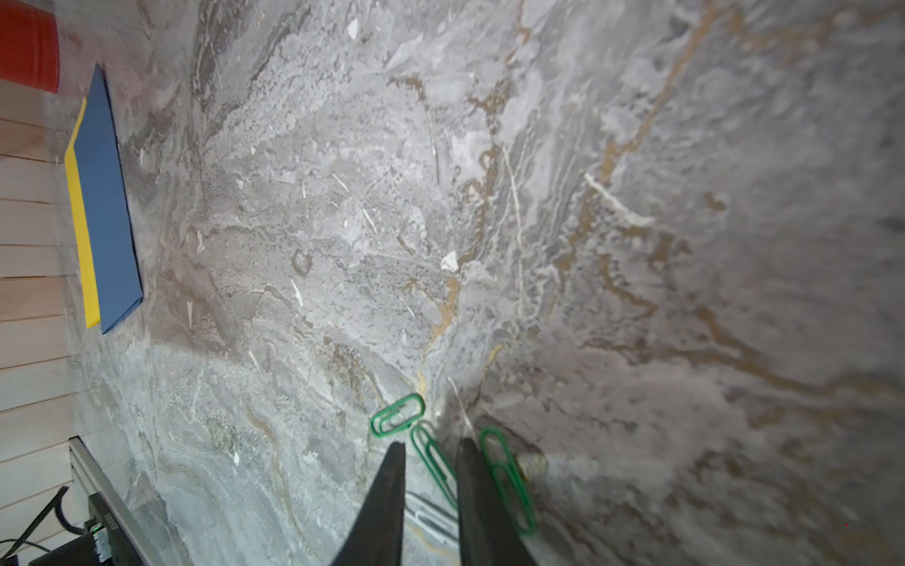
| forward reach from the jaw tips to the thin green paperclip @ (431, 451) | 0.8cm |
